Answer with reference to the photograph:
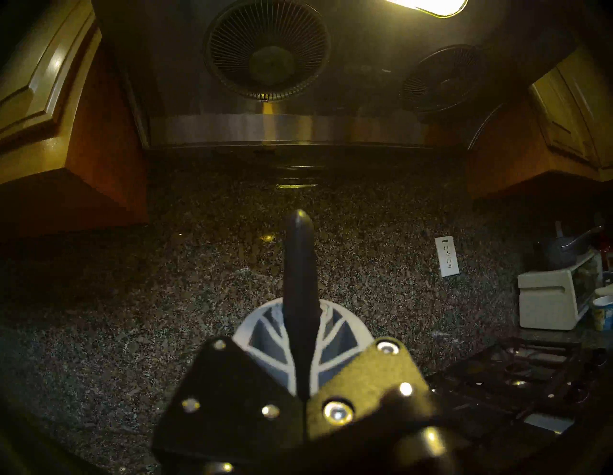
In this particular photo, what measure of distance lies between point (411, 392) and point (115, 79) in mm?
527

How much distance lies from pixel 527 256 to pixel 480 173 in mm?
416

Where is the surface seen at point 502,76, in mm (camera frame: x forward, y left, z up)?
(411, -455, 361)

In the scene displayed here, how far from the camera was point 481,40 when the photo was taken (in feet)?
1.064

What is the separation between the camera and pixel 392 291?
0.581m

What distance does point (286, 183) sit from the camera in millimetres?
566

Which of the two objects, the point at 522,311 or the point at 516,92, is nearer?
the point at 516,92

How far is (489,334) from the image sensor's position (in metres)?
0.636

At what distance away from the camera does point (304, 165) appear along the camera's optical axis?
0.578 metres

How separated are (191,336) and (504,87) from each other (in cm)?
91.9

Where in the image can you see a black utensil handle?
(299,265)

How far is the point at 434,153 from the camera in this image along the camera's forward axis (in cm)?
66.4

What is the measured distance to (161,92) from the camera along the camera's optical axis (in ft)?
1.264

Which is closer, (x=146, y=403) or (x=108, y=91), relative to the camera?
(x=108, y=91)

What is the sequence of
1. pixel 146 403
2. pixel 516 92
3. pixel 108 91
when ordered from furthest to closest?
pixel 516 92
pixel 146 403
pixel 108 91

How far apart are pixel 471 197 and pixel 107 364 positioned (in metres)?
1.074

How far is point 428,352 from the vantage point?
57.5 cm

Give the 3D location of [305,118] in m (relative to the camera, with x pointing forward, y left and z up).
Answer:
(0.524, -0.008, 0.271)
